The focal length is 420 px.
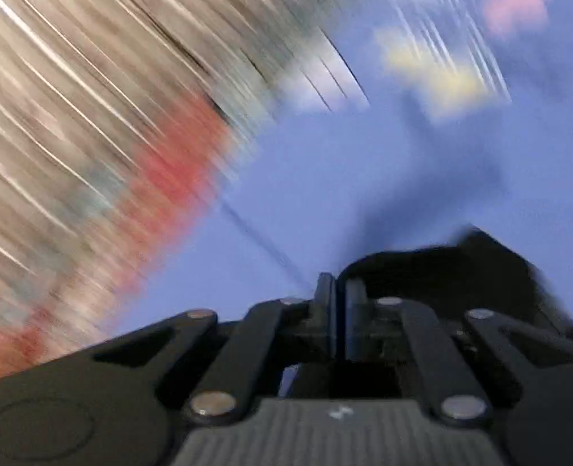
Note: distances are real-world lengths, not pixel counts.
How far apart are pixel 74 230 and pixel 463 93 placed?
838 millimetres

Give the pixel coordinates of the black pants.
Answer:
(450,277)

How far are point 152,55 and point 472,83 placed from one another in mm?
848

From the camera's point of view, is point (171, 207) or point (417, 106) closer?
point (417, 106)

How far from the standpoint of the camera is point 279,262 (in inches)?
12.01

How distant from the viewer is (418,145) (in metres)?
0.274

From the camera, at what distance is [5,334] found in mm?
931

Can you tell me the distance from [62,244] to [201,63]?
540 mm

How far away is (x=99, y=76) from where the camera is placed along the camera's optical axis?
0.892 m

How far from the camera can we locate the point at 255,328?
0.088 meters

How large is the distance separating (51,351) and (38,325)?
0.836 ft

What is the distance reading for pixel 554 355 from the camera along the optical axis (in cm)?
6.8

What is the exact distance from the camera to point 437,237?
0.857 ft

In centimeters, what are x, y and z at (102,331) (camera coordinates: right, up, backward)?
(-18.6, -10.2, -39.3)

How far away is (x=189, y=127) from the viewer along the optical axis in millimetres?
568

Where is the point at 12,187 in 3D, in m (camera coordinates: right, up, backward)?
(-0.710, 0.095, -0.923)

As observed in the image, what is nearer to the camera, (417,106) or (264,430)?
(264,430)

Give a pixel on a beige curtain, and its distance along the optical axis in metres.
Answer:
(36,16), 0.770 metres

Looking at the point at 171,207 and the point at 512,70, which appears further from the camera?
the point at 171,207
